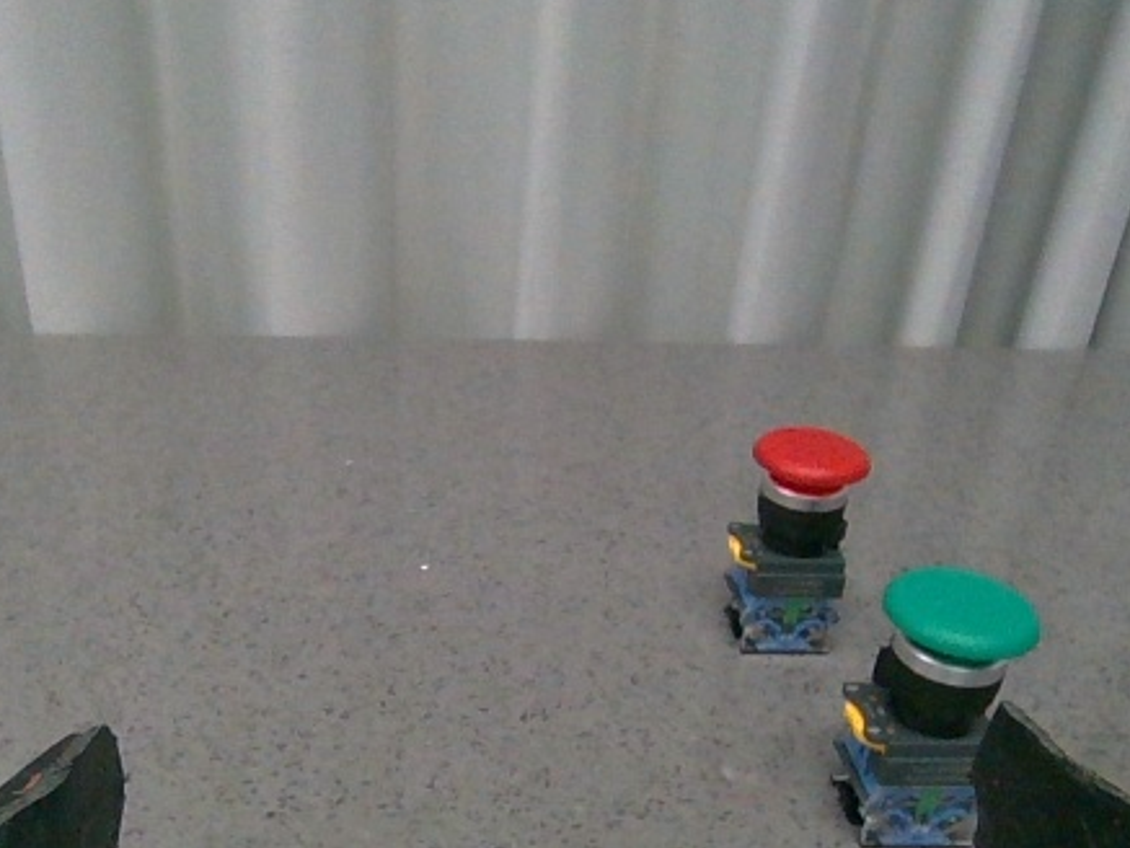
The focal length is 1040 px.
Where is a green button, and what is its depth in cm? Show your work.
Position in the image: (963, 616)
Endpoints: (888, 615), (1035, 615)
Span in the image = 1035 − 888 = 147 px
Real span ≈ 3.6 cm
Distance from the camera = focal length × real span ÷ span in the image = 1040 × 3.6 ÷ 147 = 25.5 cm
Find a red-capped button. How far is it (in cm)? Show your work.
Position in the image: (808, 461)
Endpoints: (758, 461), (870, 461)
Span in the image = 870 − 758 = 112 px
Real span ≈ 3.6 cm
Distance from the camera = focal length × real span ÷ span in the image = 1040 × 3.6 ÷ 112 = 33.4 cm
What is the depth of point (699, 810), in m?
0.305
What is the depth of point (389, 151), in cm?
62.5
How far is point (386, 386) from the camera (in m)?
0.608
